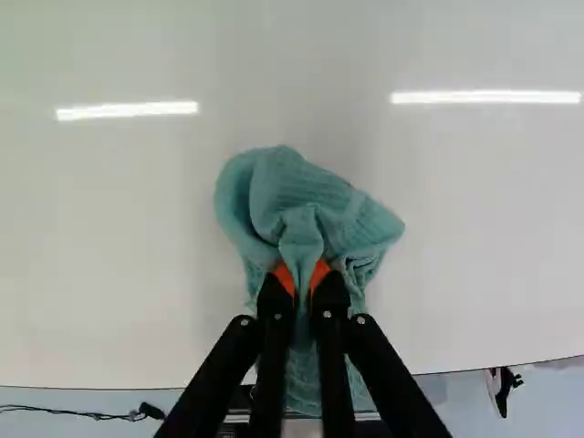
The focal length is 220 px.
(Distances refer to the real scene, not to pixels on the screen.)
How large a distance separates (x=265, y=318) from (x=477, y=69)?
0.277 meters

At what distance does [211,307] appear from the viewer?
22.2 cm

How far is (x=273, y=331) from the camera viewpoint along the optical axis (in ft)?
0.381

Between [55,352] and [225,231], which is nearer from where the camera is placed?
[225,231]

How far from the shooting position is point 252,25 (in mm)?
189

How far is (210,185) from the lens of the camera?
20.7 centimetres

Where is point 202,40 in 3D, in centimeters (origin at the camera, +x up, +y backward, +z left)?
(16.6, -19.0, 8.7)

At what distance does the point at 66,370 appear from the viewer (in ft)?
0.756

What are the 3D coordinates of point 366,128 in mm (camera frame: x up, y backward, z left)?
(92, -201, -61)

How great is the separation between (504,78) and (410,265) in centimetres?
19.5

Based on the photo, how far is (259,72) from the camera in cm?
19.4

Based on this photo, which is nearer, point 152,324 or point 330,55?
point 330,55

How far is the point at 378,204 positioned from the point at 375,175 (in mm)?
33

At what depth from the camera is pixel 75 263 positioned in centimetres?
21.6

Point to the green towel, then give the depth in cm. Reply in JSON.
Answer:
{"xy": [293, 204], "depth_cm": 17.5}

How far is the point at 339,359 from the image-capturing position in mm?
102

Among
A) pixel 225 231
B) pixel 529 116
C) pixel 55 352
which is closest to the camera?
pixel 225 231

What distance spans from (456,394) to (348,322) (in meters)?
1.457
